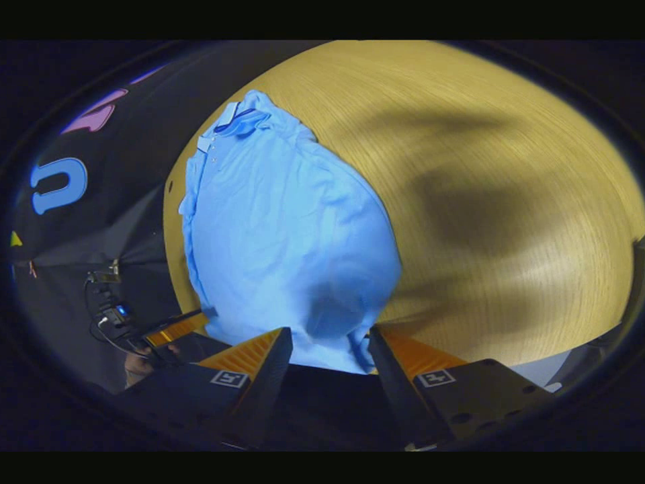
more distant: the spot at pixel (288, 191) or the spot at pixel (502, 243): spot at pixel (288, 191)
depth reading for the spot at pixel (324, 206) (cm): 18.6
the spot at pixel (353, 290) distance from viewpoint (cm): 16.9
depth reading for the spot at pixel (207, 308) (cm): 38.0
the spot at pixel (303, 122) camera range (cm): 21.1
